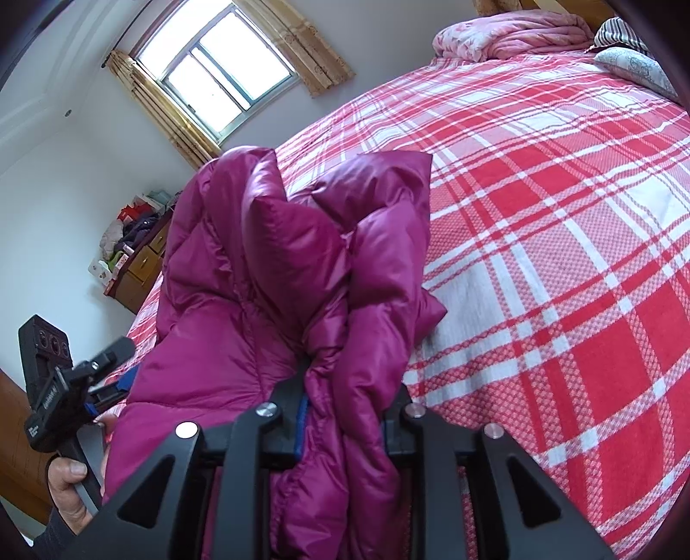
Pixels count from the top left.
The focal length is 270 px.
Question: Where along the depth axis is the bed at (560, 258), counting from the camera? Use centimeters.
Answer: around 10.3 cm

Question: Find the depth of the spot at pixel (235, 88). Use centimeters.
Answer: around 154.2 cm

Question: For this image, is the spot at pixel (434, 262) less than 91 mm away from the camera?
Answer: no

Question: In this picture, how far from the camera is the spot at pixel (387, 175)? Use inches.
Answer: around 4.7 in

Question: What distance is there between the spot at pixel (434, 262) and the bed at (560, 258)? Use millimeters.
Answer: around 81 mm

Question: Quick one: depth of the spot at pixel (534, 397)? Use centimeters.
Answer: around 7.9 cm

